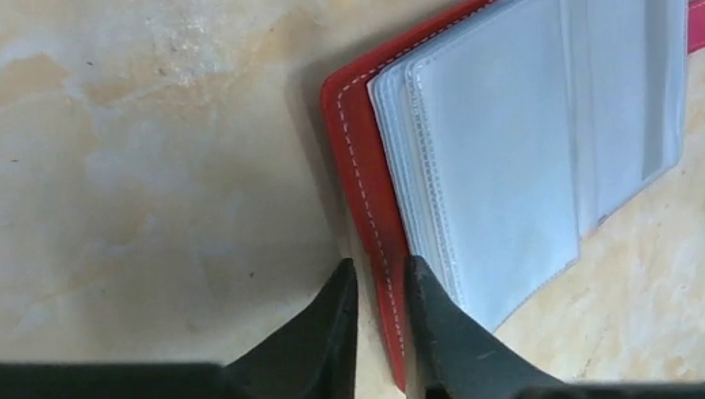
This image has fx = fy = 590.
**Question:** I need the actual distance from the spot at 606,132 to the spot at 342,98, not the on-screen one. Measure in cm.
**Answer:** 10.9 centimetres.

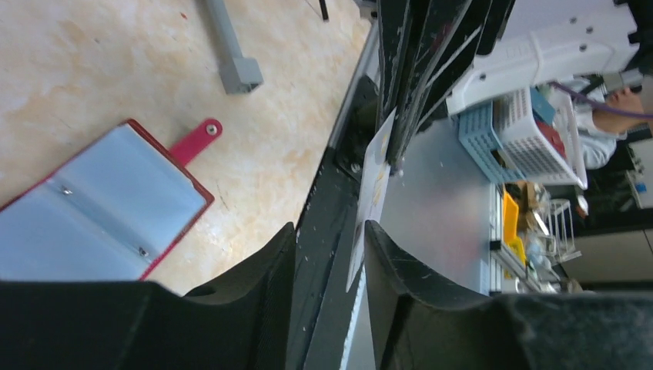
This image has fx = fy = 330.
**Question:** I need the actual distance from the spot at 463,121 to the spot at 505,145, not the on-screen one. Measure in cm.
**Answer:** 11.6 centimetres.

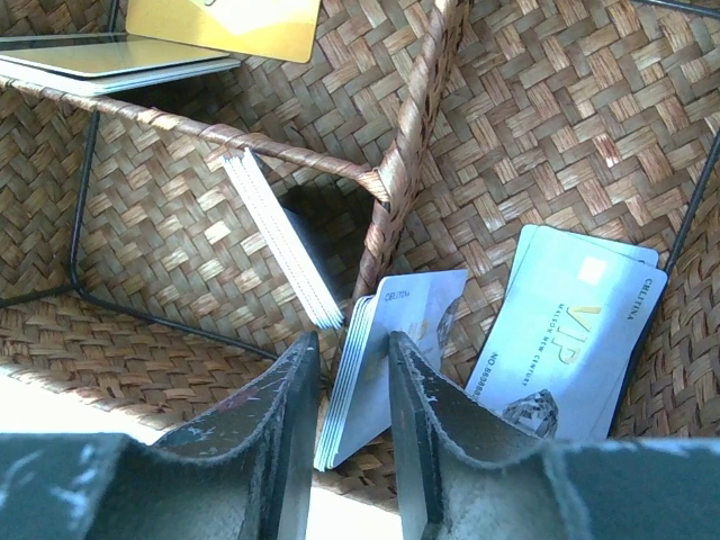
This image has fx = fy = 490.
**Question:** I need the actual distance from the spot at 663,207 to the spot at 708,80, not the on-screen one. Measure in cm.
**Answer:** 5.0 centimetres.

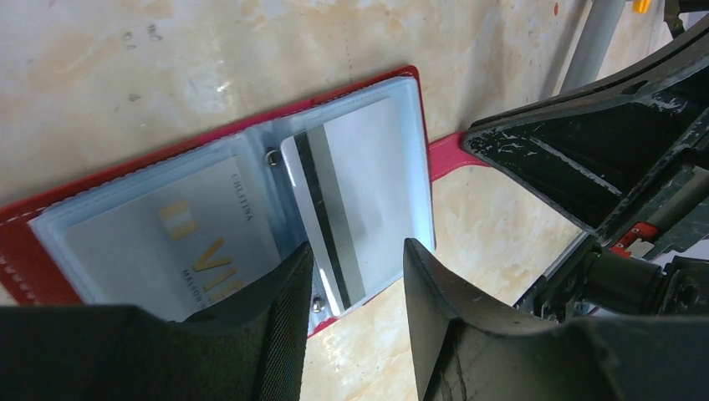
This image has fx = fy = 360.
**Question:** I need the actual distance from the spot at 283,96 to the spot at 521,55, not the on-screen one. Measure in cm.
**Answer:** 16.5 centimetres.

